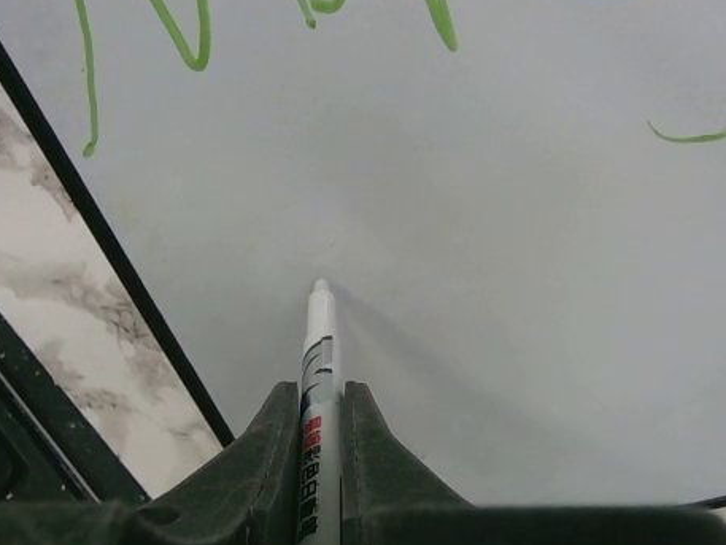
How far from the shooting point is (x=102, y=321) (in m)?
0.360

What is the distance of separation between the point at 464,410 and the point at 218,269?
9.8 centimetres

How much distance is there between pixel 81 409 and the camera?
0.343 metres

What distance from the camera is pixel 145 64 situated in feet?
0.532

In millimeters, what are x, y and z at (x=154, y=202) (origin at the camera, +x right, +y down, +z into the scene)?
(-60, -20, 179)

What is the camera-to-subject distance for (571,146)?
17.6 centimetres

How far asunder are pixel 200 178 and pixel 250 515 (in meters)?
0.122

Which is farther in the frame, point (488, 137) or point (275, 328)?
point (275, 328)

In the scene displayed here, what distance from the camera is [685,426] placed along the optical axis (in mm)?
224

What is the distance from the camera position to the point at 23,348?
0.373 m

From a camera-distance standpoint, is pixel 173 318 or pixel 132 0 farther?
pixel 173 318

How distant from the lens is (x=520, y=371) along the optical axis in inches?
8.28

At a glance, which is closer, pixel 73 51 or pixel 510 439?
pixel 73 51

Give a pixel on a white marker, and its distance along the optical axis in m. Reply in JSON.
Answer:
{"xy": [313, 440], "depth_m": 0.106}

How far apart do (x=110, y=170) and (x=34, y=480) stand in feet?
0.804

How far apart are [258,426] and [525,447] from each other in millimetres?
144

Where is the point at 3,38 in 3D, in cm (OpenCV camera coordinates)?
(-9.0, -5.9, 15.8)

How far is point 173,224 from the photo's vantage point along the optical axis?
182 mm
